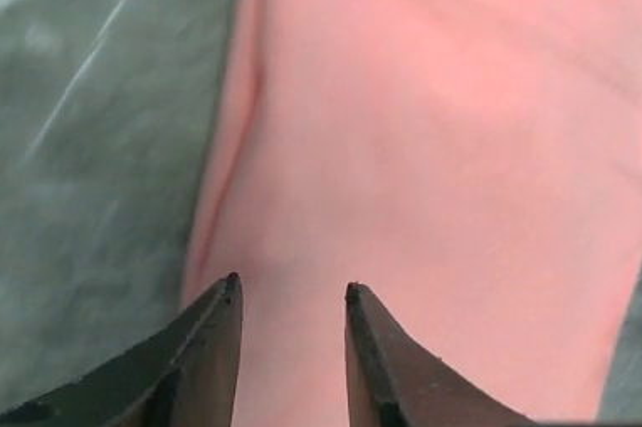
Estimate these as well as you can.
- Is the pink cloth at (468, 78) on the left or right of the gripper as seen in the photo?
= right
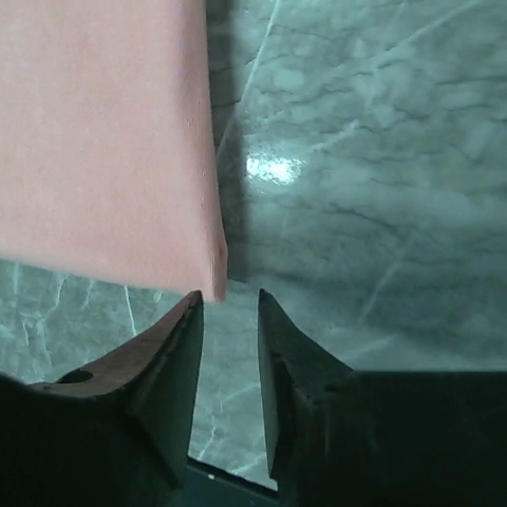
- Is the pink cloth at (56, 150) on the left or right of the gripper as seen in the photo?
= left
